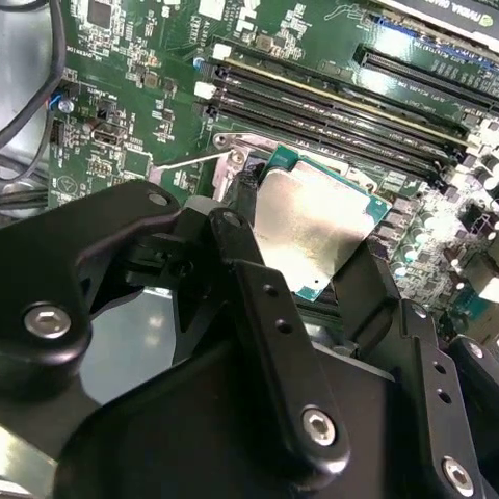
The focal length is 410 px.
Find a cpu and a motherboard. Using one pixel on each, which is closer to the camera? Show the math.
Cpu: at (314, 234), depth ≈ 15.2 cm
Motherboard: at (112, 104), depth ≈ 22.8 cm
Compare the depths: 15.2 < 22.8
Answer: cpu
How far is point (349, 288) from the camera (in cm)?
15.1
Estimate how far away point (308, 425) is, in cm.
6.2
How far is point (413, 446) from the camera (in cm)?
7.5
